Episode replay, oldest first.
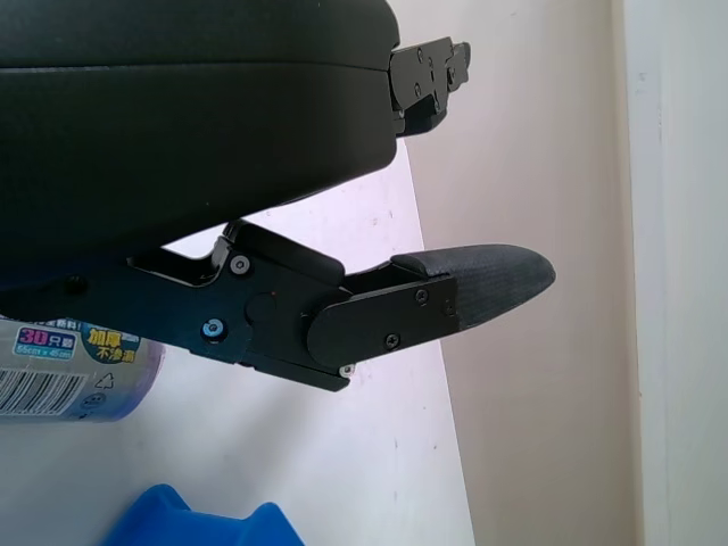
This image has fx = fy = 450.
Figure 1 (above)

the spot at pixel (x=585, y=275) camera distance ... 22.7 inches
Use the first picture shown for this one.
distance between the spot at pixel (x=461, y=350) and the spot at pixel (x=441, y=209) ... 8.8 inches
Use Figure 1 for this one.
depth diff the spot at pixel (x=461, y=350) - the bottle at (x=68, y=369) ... 21.4 inches
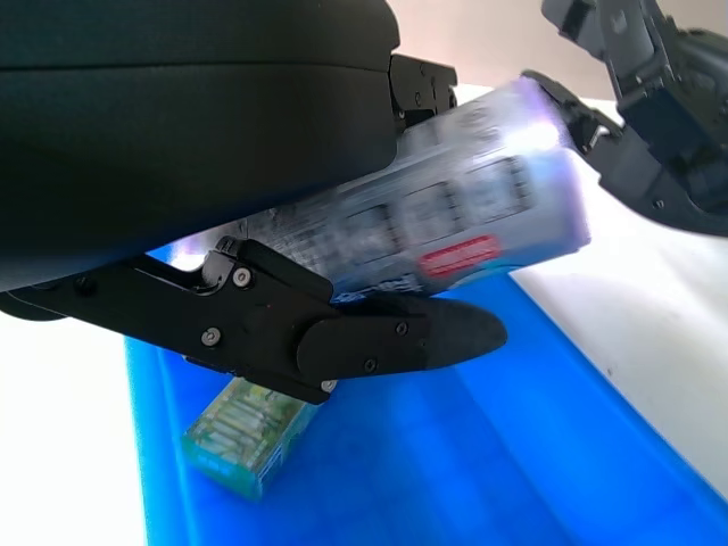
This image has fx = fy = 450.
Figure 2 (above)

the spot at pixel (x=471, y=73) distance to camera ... 27.7 inches
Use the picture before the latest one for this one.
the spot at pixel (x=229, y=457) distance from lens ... 10.5 inches
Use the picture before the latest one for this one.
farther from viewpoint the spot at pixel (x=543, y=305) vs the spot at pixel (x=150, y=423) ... The spot at pixel (x=543, y=305)
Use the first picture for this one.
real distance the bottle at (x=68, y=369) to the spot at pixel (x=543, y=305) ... 22.9 inches
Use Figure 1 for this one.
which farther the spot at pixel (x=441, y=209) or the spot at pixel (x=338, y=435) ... The spot at pixel (x=441, y=209)
